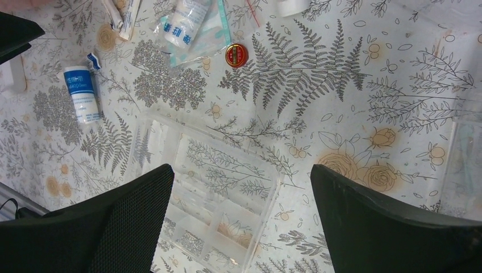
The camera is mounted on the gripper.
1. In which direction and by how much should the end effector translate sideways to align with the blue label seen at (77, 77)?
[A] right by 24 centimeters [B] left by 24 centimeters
B
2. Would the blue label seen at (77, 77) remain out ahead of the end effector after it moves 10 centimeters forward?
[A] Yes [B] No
A
